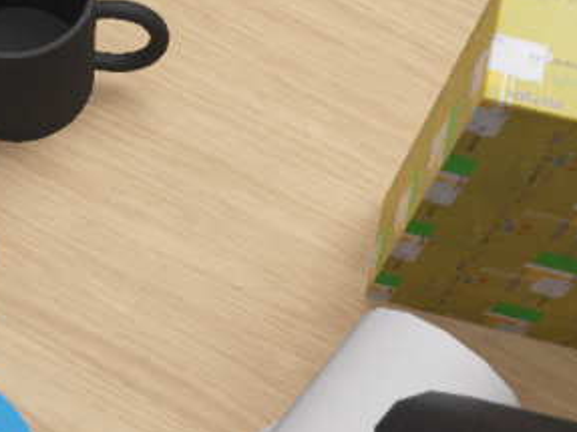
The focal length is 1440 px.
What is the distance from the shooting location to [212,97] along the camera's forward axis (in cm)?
75.6

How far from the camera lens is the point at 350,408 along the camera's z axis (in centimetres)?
50.6

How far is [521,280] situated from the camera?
66.5 centimetres

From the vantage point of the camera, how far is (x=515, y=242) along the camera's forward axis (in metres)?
0.629

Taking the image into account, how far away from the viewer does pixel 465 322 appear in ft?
2.393

